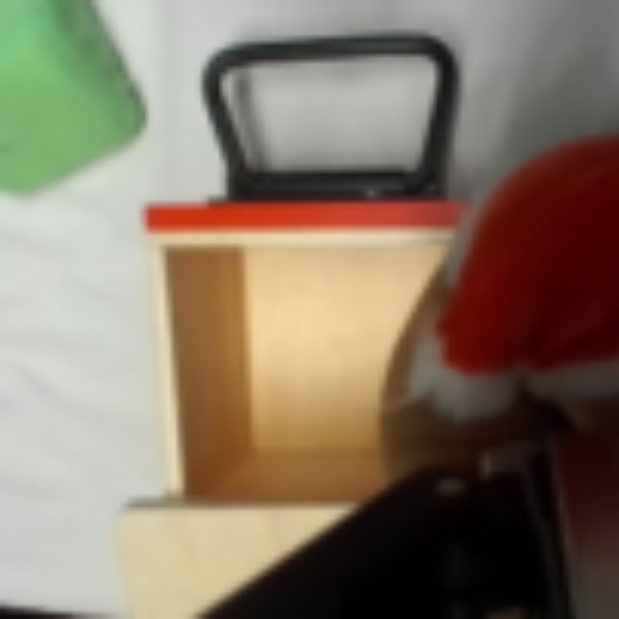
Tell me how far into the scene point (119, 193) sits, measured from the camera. ~36.9 cm
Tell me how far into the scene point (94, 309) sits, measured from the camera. ~38.7 cm
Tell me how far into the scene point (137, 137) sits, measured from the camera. ~36.0 cm
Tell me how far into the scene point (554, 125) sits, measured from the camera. ~31.4 cm
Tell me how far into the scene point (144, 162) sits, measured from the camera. ~36.2 cm
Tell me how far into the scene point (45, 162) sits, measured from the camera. ~35.6 cm
